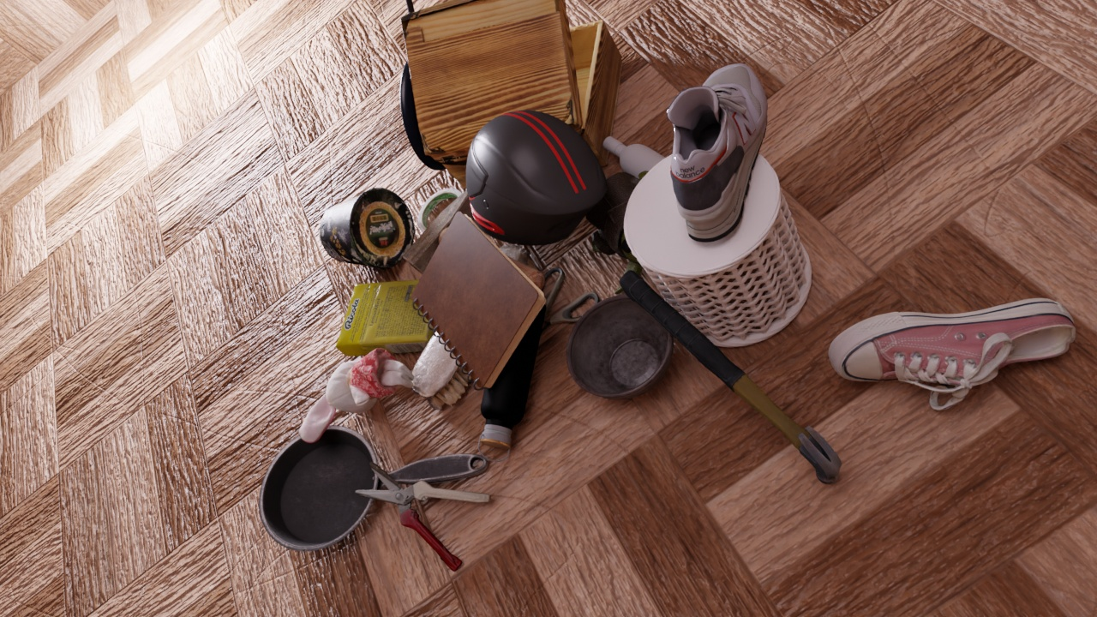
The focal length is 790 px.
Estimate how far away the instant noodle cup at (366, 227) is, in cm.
134.2
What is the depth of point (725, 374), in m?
0.891
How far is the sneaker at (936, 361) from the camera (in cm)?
83.1
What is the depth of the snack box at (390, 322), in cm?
126.8
